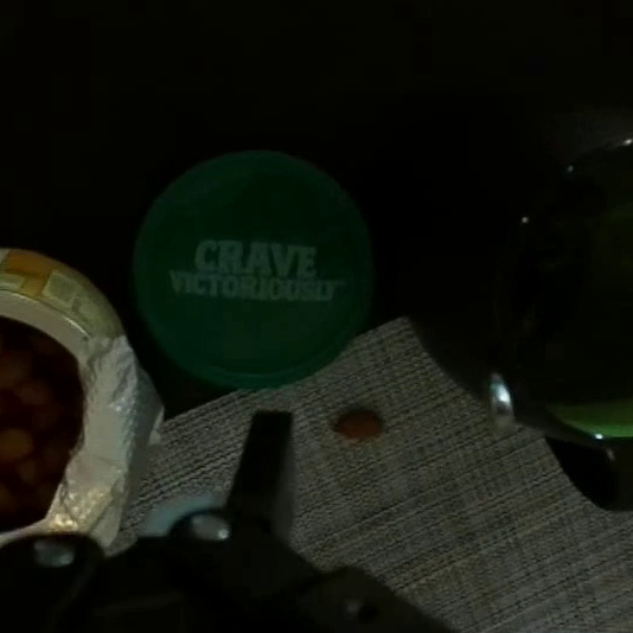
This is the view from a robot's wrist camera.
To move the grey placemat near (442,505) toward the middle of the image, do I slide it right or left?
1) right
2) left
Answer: 2
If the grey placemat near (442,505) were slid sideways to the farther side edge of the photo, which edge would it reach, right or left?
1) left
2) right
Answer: 1
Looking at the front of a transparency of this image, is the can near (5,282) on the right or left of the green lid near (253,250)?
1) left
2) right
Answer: 1
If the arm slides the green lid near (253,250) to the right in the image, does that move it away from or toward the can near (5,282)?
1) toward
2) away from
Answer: 2
